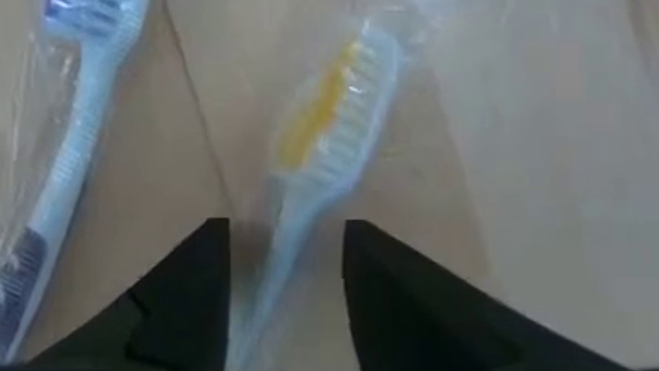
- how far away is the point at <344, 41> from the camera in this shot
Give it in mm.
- Roughly 112 millimeters.
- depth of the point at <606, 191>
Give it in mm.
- Close to 122 millimeters.
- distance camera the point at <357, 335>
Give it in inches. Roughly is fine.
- It's about 4 inches away.
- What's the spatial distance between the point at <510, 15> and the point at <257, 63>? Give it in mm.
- Around 48 millimeters, point to point.
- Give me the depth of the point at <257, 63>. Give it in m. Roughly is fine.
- It's roughly 0.11 meters from the lens.
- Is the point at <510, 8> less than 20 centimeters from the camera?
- Yes
